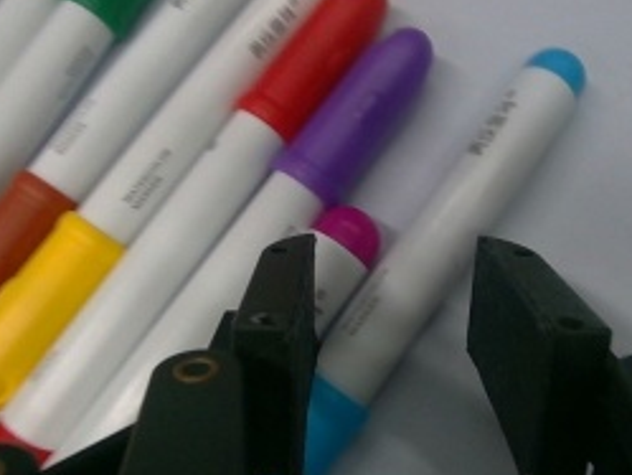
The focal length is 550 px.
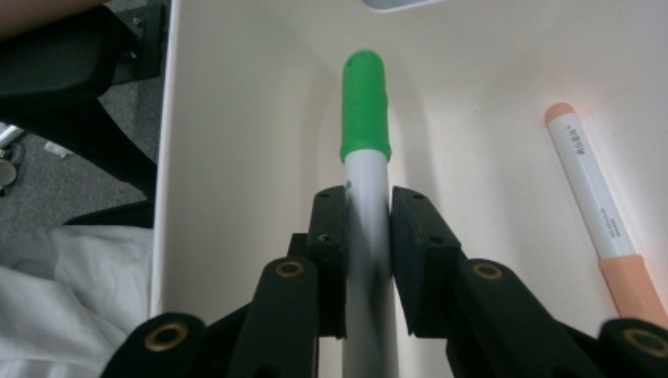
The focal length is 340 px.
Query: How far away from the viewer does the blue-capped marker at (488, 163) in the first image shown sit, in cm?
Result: 12.1
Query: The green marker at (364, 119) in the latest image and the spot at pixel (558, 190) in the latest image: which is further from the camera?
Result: spot at pixel (558, 190) in the latest image
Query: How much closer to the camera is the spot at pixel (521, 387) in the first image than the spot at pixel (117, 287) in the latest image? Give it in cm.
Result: 23.6
